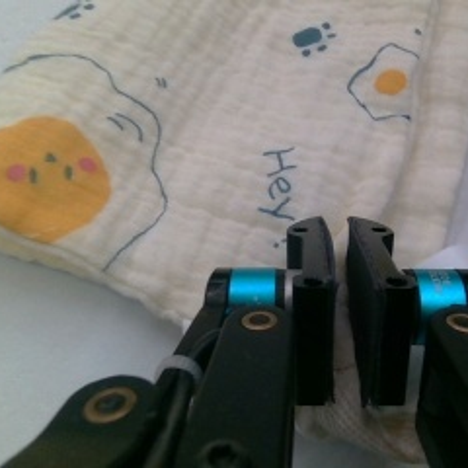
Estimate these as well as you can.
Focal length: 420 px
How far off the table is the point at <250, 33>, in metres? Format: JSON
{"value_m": 0.00}
